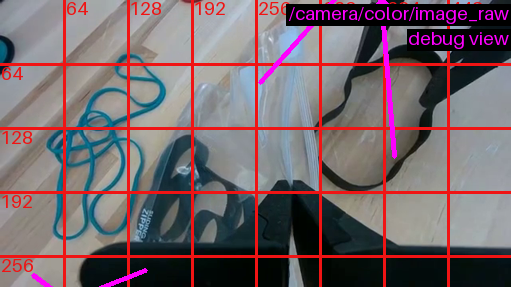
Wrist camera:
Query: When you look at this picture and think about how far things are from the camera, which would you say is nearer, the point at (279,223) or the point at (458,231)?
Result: the point at (279,223)
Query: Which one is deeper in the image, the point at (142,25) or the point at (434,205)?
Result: the point at (142,25)
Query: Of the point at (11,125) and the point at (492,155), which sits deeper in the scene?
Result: the point at (11,125)
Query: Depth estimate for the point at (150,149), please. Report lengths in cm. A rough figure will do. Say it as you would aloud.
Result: twenty-two centimetres
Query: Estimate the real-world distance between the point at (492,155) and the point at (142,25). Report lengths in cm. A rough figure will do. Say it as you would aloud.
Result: thirty-four centimetres
